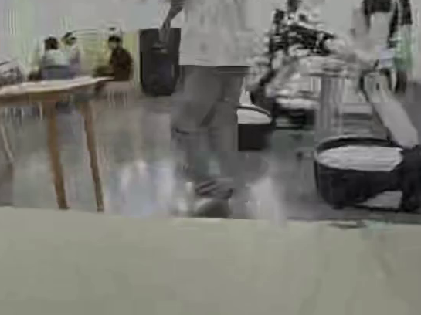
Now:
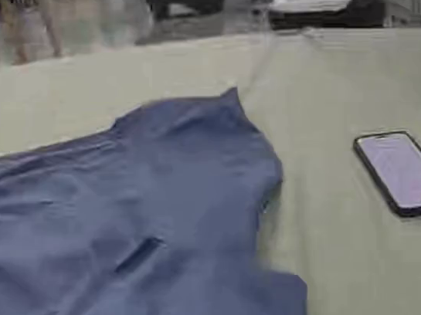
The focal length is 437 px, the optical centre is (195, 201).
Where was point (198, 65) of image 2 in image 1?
[246, 268]
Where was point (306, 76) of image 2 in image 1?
[366, 310]
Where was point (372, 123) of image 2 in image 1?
out of view
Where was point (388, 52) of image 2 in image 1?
out of view
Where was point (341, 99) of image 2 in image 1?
out of view
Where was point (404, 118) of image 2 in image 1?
out of view
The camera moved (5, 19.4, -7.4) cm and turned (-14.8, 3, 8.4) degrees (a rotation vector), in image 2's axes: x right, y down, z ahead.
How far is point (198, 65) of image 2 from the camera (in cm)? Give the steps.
Same point in image 1: (246, 268)
Lens distortion: too large to triangulate
Estimated depth ≈ 92.1 cm
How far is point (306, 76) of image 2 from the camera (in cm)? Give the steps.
Same point in image 1: (366, 310)
Lens distortion: too large to triangulate
Estimated depth ≈ 78.4 cm
